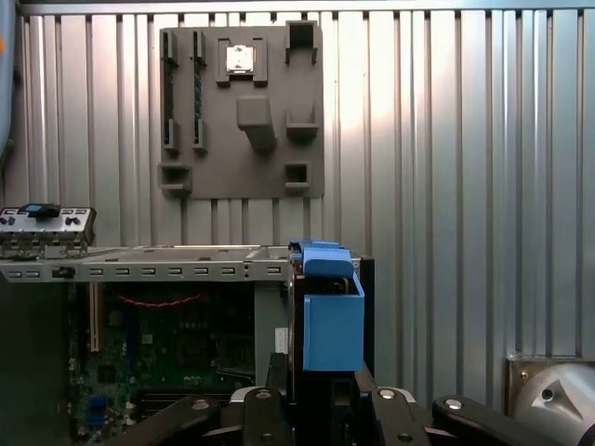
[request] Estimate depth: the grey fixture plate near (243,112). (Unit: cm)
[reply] The camera is 32.9 centimeters from the grey fixture plate near (243,112).
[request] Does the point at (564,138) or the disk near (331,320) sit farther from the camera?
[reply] Farther: the point at (564,138)
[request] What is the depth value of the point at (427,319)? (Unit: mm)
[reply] It's about 479 millimeters away.
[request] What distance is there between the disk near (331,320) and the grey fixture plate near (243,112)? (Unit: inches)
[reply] 10.0 inches or so.
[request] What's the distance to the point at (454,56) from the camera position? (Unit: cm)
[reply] Its depth is about 47.5 centimeters.
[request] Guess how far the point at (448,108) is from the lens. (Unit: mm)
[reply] I'd say 477 millimeters.
